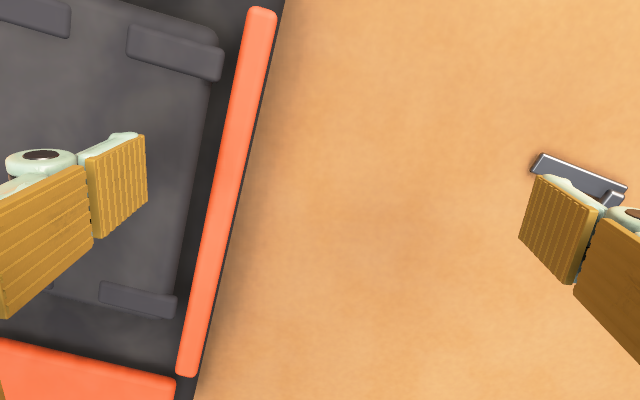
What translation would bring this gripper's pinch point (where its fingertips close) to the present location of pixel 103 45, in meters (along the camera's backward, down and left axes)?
(0.002, -0.065, 0.108)

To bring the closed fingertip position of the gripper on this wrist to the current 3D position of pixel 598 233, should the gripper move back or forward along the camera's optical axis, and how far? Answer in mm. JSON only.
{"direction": "back", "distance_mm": 50}

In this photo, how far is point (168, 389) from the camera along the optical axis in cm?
27.7

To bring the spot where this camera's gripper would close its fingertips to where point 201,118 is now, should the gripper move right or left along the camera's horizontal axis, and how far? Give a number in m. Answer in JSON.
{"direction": "left", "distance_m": 0.067}

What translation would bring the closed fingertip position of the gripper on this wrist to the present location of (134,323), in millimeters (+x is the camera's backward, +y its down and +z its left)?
(-76, 85, 127)

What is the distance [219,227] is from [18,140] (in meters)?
0.108

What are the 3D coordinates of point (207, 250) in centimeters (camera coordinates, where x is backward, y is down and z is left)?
(-23.5, 2.8, 6.1)

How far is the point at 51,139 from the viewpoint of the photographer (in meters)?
0.215

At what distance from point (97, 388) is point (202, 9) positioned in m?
0.241

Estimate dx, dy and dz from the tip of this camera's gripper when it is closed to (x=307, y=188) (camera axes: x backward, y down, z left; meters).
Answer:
(-0.071, -0.001, 0.016)

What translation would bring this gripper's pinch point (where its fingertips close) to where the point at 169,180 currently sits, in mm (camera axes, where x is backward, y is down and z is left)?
(-21, -4, 85)

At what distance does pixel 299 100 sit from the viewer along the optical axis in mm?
252

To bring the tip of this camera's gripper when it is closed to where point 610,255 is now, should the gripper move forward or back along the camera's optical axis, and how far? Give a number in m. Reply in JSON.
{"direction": "back", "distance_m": 0.058}

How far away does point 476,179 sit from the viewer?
0.266m

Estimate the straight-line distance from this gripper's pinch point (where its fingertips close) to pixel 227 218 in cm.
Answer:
6.6

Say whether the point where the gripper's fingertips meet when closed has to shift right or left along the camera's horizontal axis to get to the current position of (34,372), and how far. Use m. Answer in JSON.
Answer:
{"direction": "left", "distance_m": 0.191}

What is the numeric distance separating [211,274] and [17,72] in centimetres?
13.6

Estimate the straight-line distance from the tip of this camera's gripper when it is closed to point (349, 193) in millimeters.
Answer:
72

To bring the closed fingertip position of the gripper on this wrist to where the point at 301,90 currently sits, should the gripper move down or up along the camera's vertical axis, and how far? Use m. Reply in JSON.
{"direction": "up", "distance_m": 0.058}

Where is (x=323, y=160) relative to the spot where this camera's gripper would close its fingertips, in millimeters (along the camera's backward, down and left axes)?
(-64, -18, 6)
